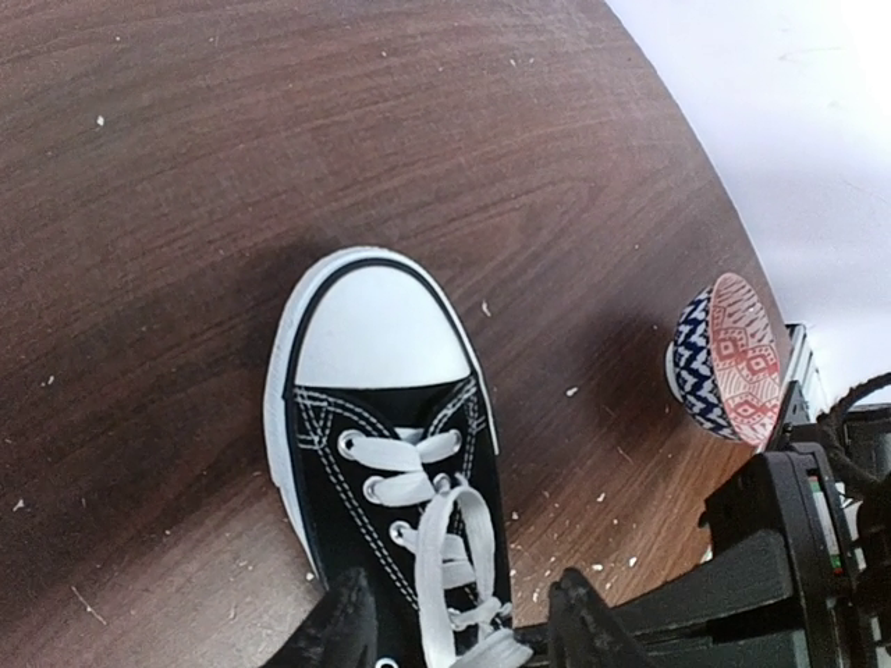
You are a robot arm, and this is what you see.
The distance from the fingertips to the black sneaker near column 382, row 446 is 2.5 inches.
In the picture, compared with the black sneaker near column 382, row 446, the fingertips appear lower.
